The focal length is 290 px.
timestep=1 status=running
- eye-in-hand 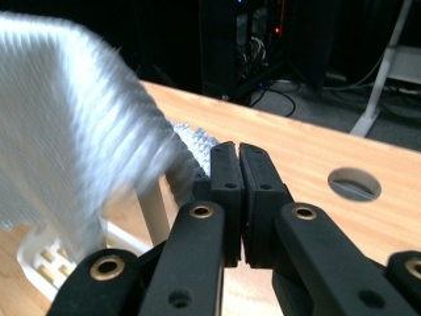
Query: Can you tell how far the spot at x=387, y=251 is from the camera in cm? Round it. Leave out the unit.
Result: 22
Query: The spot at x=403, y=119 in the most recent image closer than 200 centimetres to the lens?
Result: yep
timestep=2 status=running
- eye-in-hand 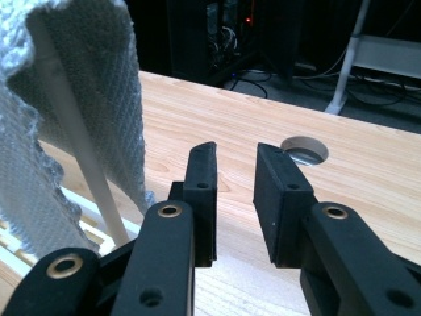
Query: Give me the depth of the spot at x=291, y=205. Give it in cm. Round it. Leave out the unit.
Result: 8
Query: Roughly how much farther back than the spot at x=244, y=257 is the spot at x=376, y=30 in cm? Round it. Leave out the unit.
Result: 122
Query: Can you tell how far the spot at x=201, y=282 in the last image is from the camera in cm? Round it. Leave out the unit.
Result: 20
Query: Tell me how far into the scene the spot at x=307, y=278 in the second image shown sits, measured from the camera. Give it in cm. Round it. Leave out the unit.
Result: 7
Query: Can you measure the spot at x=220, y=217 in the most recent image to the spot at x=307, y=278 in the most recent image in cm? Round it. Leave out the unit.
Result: 17
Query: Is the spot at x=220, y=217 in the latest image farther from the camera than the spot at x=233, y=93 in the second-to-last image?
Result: nope
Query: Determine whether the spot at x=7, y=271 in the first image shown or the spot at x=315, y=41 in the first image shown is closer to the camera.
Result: spot at x=7, y=271 in the first image shown
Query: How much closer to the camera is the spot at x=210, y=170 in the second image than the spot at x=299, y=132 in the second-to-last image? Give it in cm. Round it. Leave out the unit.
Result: 27
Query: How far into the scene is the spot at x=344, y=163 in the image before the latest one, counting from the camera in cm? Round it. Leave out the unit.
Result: 31
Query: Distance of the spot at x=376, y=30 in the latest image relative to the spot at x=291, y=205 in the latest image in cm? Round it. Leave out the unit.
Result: 172
